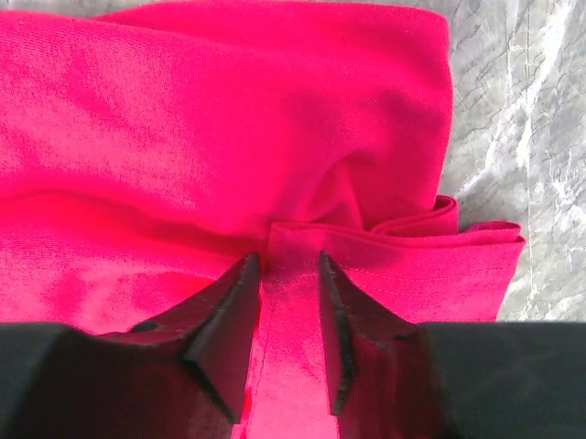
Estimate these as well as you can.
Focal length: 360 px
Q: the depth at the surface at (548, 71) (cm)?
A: 14.5 cm
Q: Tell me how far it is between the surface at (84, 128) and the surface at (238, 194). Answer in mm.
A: 58 mm
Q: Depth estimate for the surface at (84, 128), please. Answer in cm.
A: 12.5 cm
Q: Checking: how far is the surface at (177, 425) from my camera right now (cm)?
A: 6.3 cm
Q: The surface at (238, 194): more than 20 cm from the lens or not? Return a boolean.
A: false
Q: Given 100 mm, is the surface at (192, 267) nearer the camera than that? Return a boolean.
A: false
